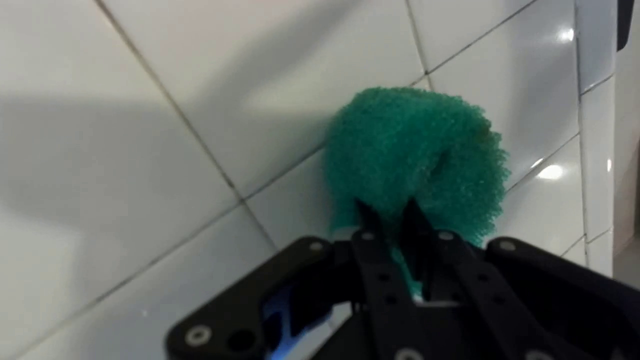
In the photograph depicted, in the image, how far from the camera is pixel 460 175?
0.521 ft

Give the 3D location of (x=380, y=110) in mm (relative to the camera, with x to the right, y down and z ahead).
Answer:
(24, -29, 149)

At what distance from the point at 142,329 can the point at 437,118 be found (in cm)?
16.1

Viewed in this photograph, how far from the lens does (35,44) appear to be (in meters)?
0.119

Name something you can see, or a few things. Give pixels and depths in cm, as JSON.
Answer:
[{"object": "green sponge", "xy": [400, 140], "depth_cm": 14.4}]

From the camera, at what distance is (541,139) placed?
250 mm

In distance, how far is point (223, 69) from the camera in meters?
0.146

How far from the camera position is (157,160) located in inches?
5.80

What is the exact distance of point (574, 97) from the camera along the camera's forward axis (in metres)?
0.250

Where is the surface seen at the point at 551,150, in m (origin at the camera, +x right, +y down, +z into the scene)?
(0.163, -0.022, 0.260)

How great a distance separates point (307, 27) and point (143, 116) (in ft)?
0.246

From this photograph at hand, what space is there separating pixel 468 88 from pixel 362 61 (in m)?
0.072

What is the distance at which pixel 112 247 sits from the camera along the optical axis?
0.151m

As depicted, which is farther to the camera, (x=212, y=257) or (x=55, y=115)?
(x=212, y=257)

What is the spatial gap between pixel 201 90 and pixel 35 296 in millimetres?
105

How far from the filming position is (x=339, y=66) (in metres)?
0.167

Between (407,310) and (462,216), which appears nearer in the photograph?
(407,310)

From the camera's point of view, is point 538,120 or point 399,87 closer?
point 399,87
